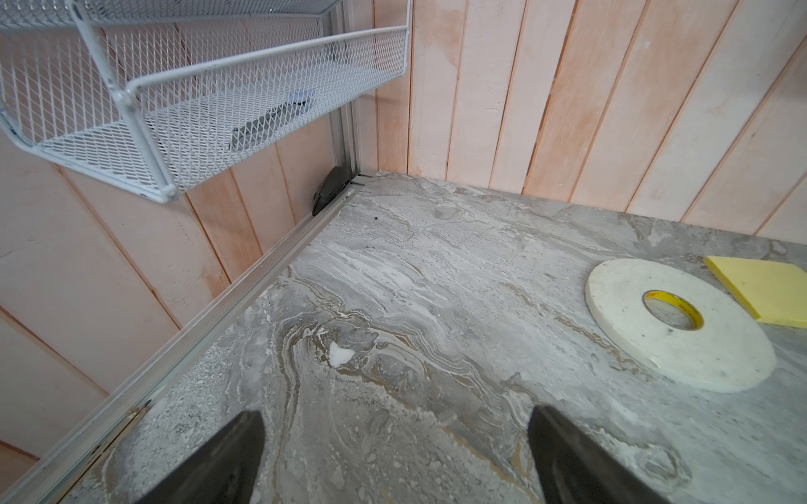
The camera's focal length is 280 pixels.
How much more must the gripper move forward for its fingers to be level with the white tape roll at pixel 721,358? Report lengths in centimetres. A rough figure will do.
9
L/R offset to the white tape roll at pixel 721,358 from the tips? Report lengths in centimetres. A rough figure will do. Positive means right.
+24
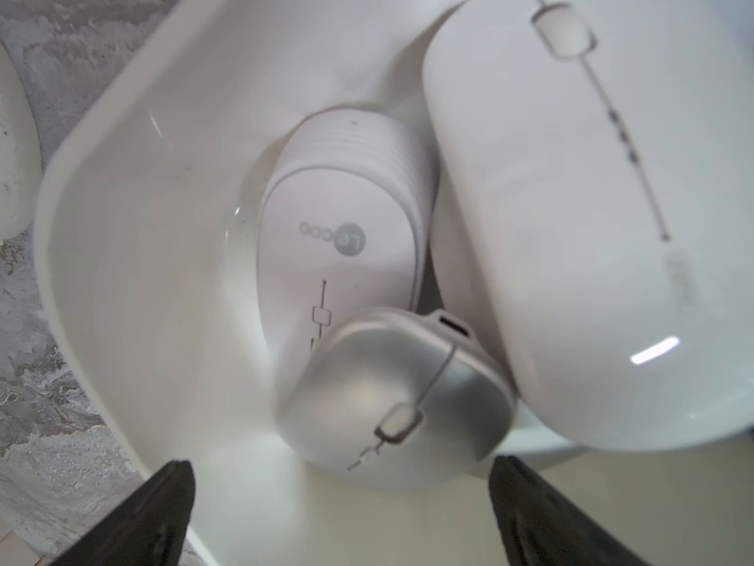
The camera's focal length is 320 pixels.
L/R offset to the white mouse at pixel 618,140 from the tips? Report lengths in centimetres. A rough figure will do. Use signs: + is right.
+6
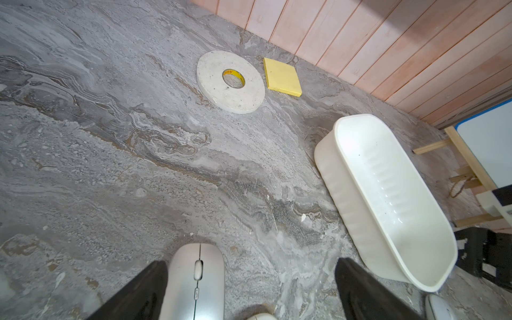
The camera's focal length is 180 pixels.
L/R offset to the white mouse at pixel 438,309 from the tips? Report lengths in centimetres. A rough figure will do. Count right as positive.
+31
